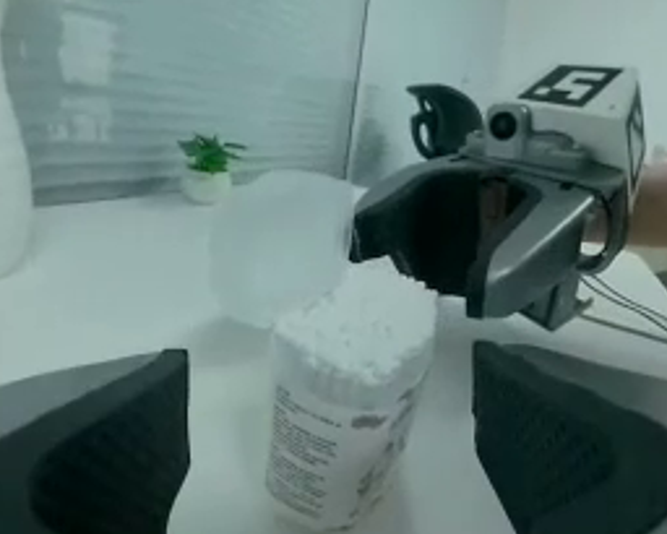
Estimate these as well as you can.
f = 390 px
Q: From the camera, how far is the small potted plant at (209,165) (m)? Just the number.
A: 0.439
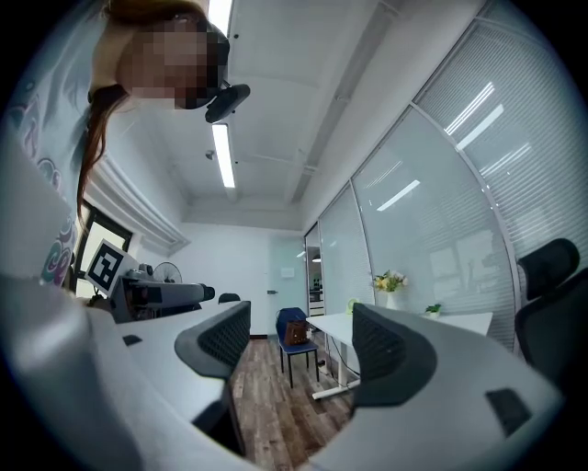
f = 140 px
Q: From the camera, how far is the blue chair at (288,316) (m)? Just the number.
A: 1.571
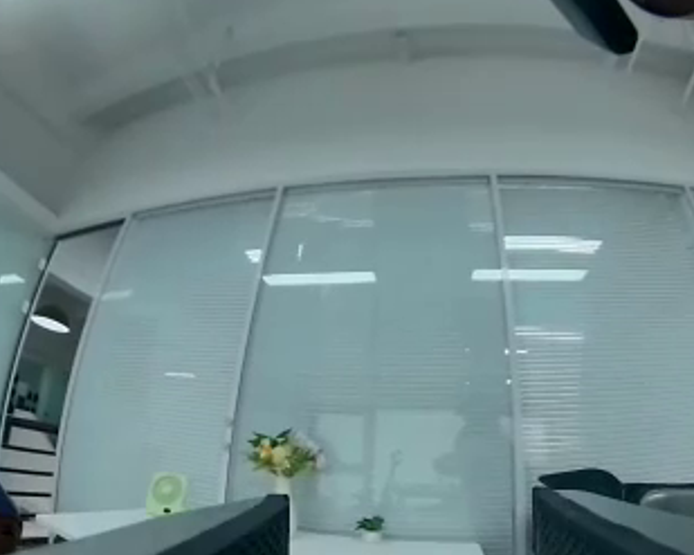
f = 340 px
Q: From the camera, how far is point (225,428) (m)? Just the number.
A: 1.259
